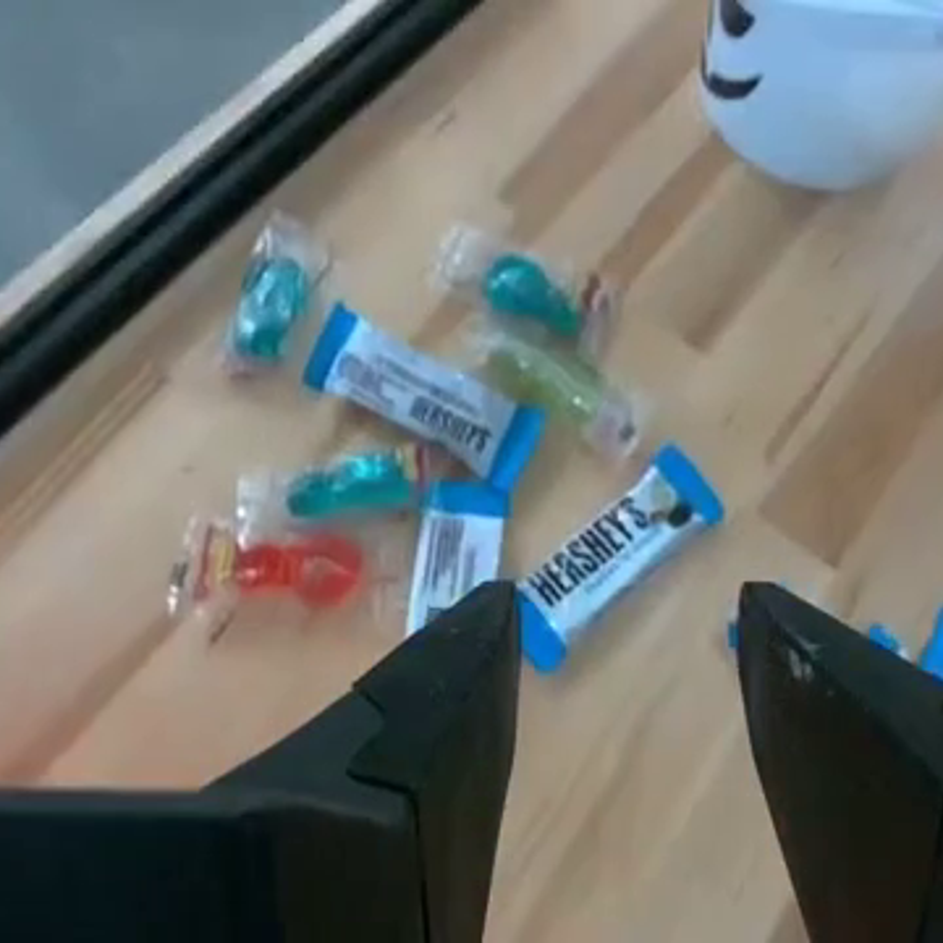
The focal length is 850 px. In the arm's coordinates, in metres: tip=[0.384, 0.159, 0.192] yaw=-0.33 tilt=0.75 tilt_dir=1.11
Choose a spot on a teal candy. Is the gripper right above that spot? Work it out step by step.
Teal candy: at (522, 292)
Going straight down, the gripper lands at: (524, 751)
Gap right in the picture ≈ -0.004 m
Gap up in the picture ≈ 0.175 m
Picture right, in the arm's axes = (cos(yaw), sin(yaw)) = (cos(-0.33), sin(-0.33)) = (0.946, -0.324)
Picture up, in the arm's axes = (-sin(yaw), cos(yaw)) = (0.324, 0.946)
Move = gap right × picture right + gap up × picture up = -0.004 × (0.946, -0.324) + 0.175 × (0.324, 0.946) = (0.053, 0.167) m
Target = tip + move = (0.384, 0.159) + (0.053, 0.167) = (0.437, 0.326) m
Distance to move = √(0.053² + 0.167²) = 0.175 m
Lined up (within 0.02 m)? 0.175 ≥ 0.02, so no
